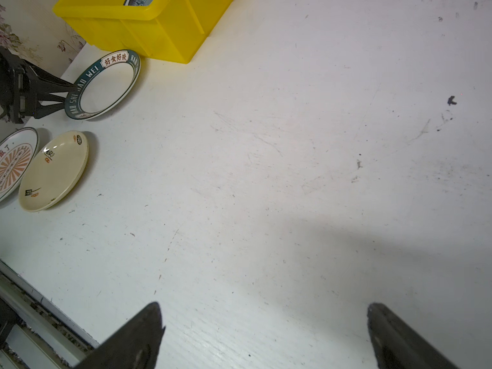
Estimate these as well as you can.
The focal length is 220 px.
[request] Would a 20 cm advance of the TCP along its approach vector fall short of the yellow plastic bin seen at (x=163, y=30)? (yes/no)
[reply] yes
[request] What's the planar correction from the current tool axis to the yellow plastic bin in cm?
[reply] 15.5 to the left / 14.8 up
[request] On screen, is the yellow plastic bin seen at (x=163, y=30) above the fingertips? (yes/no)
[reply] yes
